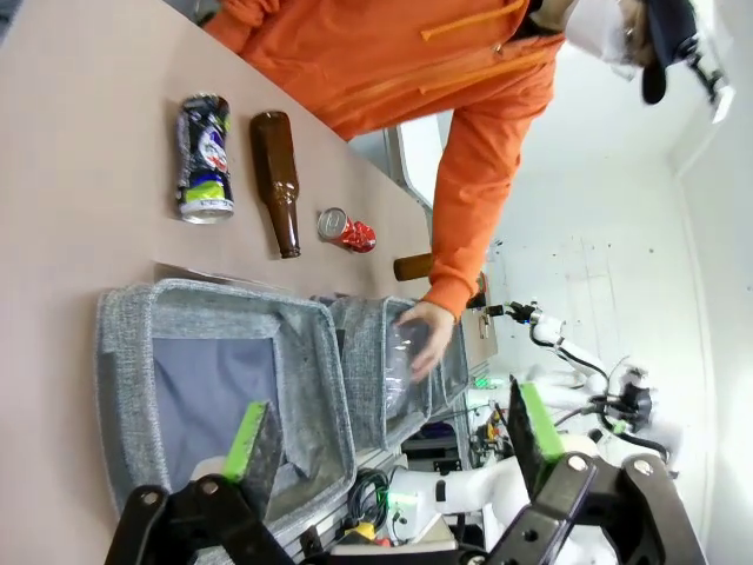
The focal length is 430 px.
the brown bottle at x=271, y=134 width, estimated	2 inches
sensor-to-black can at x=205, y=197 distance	15 inches
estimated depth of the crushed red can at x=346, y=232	27 inches
